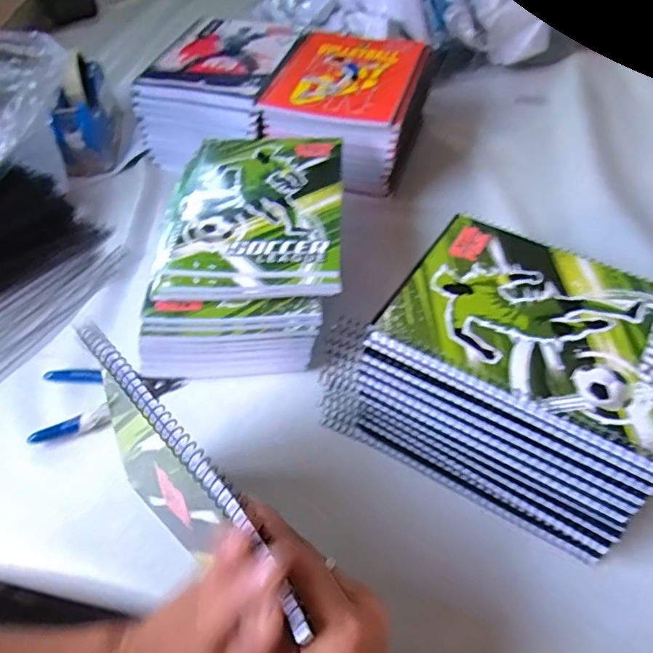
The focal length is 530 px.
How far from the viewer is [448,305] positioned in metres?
0.374

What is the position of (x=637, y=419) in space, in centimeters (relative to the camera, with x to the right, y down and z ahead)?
(18.3, 5.5, 31.2)

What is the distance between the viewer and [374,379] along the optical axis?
1.267 feet

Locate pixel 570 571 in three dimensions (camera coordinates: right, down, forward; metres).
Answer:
(0.168, 0.169, 0.365)

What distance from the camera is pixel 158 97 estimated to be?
61.6cm

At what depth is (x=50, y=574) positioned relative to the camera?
0.387 m

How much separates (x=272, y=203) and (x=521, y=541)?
341 millimetres

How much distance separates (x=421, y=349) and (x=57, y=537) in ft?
1.006

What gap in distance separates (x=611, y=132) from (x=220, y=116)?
52.1 centimetres

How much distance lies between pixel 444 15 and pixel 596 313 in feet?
1.869

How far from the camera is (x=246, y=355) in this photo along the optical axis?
45.4 cm

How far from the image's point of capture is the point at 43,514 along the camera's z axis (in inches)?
16.21

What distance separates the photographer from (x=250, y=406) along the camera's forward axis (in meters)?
0.457

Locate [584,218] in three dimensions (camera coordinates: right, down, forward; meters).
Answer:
(0.298, -0.125, 0.613)

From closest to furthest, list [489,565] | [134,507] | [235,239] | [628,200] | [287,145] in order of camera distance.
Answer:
[489,565] → [134,507] → [235,239] → [287,145] → [628,200]

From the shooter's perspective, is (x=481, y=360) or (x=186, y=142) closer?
(x=481, y=360)

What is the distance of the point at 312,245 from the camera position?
443 millimetres

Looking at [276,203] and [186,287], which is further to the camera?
[276,203]

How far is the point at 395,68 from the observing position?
61.3cm

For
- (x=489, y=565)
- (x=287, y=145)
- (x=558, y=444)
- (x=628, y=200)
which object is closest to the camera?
(x=558, y=444)

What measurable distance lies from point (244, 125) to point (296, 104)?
0.210 ft

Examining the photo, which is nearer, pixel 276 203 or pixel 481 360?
pixel 481 360

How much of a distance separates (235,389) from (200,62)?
41.1 cm
